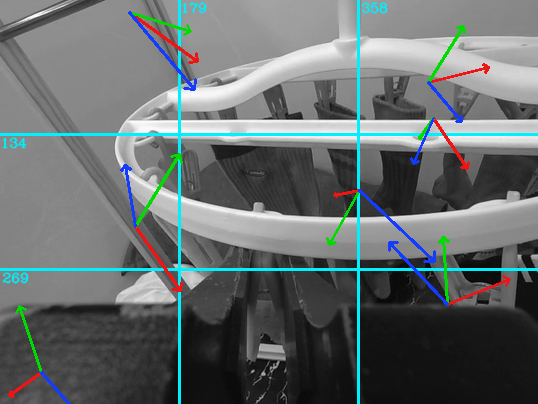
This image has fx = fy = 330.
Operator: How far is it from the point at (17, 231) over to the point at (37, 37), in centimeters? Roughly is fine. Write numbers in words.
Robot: Thirty-nine centimetres.
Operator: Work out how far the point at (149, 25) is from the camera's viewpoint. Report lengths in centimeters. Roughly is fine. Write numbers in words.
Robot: Seventy-eight centimetres.
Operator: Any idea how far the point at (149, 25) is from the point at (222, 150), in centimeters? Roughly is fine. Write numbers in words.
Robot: Seventy-four centimetres.
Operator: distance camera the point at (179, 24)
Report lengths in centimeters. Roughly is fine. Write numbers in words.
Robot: Seventy-seven centimetres.
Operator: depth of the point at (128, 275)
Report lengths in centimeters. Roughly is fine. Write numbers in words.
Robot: Eighty-eight centimetres.
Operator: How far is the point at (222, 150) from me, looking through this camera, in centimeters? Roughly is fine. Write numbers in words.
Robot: Twenty-two centimetres.
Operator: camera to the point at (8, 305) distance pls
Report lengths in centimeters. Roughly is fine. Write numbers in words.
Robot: Sixty-nine centimetres.
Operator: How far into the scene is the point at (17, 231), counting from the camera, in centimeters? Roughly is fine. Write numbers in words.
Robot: Sixty-seven centimetres.
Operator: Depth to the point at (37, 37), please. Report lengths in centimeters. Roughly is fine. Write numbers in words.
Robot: Sixty-three centimetres.
